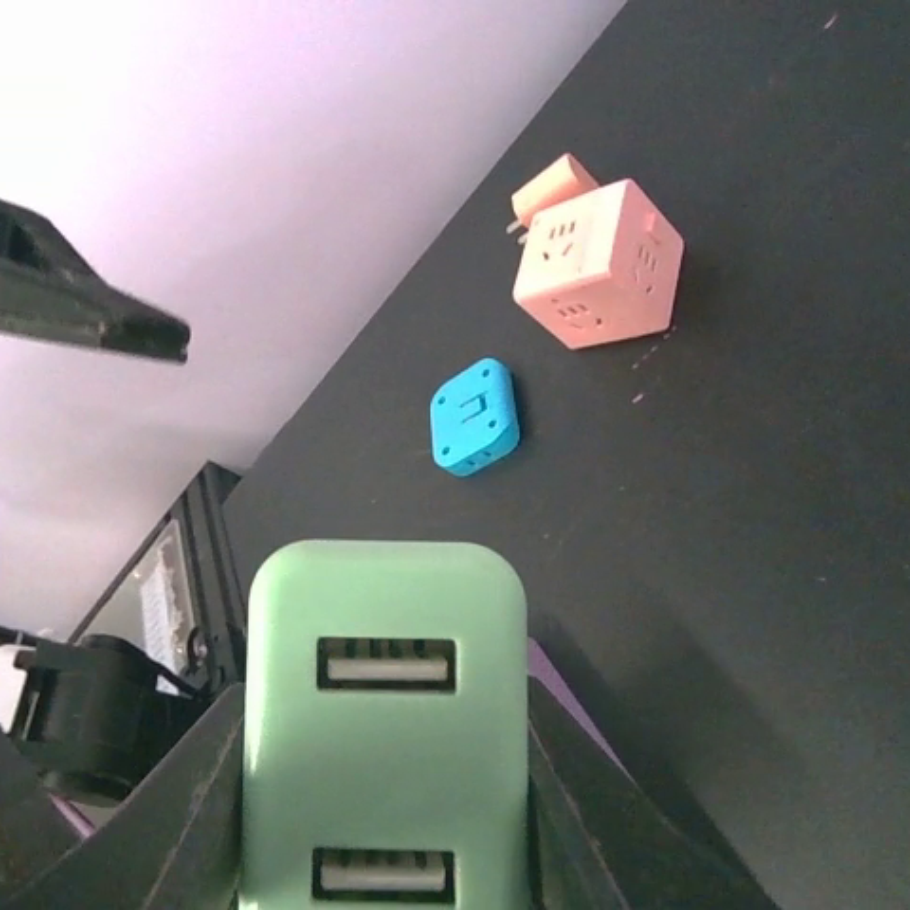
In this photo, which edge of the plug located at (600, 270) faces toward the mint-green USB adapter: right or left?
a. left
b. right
a. left
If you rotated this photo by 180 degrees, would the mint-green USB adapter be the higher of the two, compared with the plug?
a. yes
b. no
a. yes
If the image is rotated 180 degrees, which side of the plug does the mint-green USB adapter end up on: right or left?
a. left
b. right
b. right
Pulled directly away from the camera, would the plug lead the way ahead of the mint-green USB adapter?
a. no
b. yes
b. yes
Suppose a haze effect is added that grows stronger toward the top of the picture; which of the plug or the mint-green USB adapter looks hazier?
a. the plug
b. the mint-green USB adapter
a. the plug
